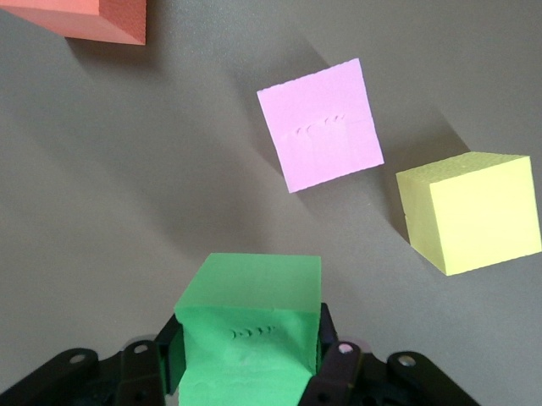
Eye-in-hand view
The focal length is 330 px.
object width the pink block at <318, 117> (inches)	2.3
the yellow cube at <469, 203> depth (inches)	7.8
